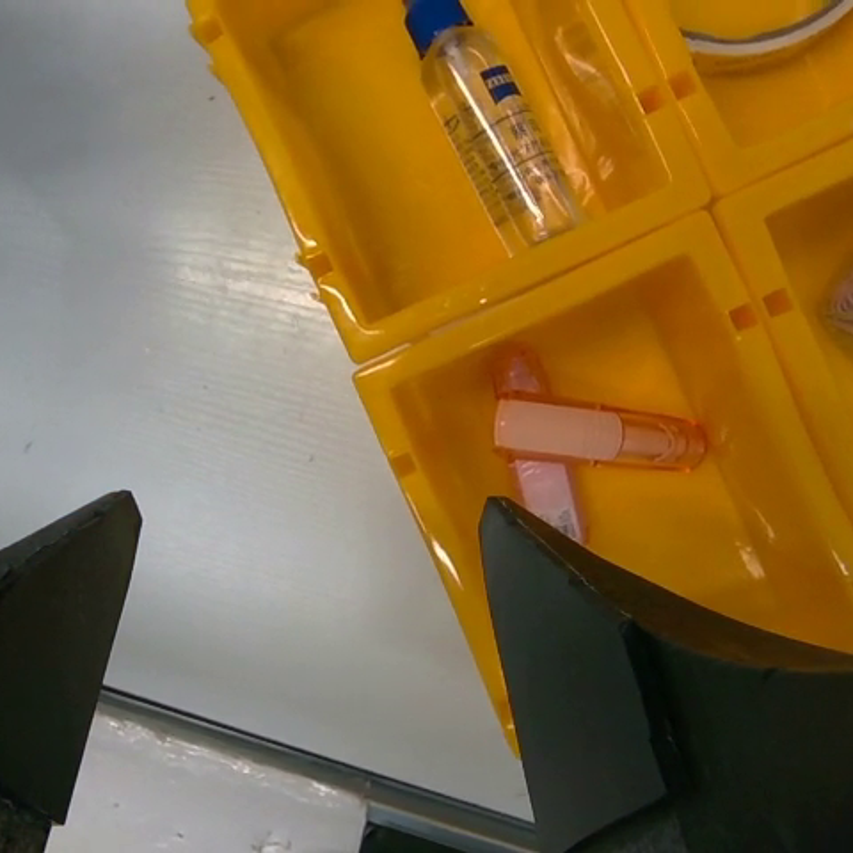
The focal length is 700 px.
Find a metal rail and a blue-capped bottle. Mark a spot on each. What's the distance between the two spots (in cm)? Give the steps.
Metal rail: pixel (194, 733), depth: about 33.8 cm
Blue-capped bottle: pixel (494, 114), depth: about 25.6 cm
Gap in the image plane: about 29.4 cm
Depth gap = 33.8 - 25.6 = 8.2 cm
Distance = sqrt(gap in the image plane^2 + depth gap^2) = sqrt(29.4^2 + 8.2^2) = 30.5 cm
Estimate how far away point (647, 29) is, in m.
0.20
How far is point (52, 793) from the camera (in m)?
0.11
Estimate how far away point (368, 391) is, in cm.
22.7
